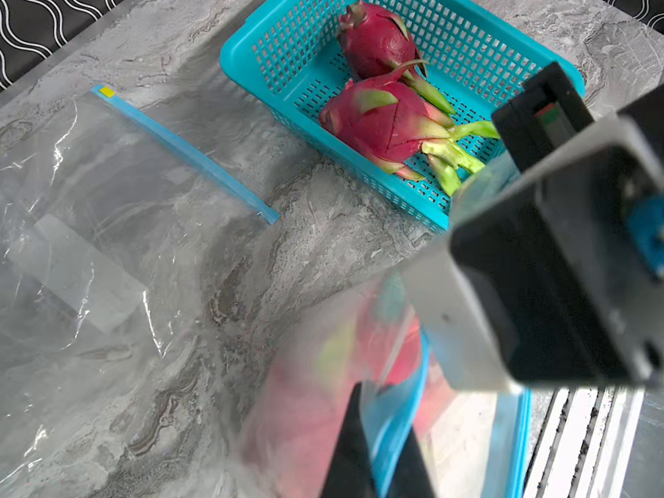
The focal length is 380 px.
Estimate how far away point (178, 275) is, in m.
0.406
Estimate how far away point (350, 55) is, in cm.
47.7
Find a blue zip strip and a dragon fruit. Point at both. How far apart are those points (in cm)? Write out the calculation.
Blue zip strip: pixel (190, 154), depth ≈ 45.6 cm
Dragon fruit: pixel (378, 115), depth ≈ 40.1 cm
Offset across the image ≈ 22.9 cm
Depth offset = 45.6 - 40.1 = 5.5 cm
Straight-line distance = √(offset across the image² + depth offset²) = √(22.9² + 5.5²) = 23.6 cm
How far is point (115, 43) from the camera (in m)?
0.500
